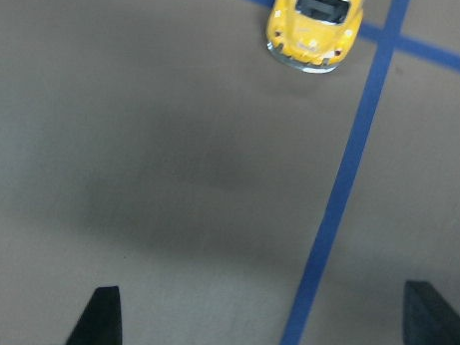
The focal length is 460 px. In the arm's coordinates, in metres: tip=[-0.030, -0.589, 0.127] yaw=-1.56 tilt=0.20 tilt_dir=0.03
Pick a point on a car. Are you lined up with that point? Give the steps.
Car: at (315, 17)
Going straight down, the gripper lands at: (246, 243)
Error right in the picture ≈ 0.040 m
Error up in the picture ≈ 0.128 m
Picture right, in the arm's axes = (cos(yaw), sin(yaw)) = (cos(-1.56), sin(-1.56)) = (0.011, -1.000)
Picture up, in the arm's axes = (-sin(yaw), cos(yaw)) = (1.000, 0.011)
Move = error right × picture right + error up × picture up = 0.040 × (0.011, -1.000) + 0.128 × (1.000, 0.011) = (0.128, -0.039) m
Target = tip + move = (-0.030, -0.589) + (0.128, -0.039) = (0.098, -0.628) m
Length of the move = √(0.128² + (-0.039)²) = 0.134 m
Lined up (within 0.02 m)? 0.134 ≥ 0.02, so no
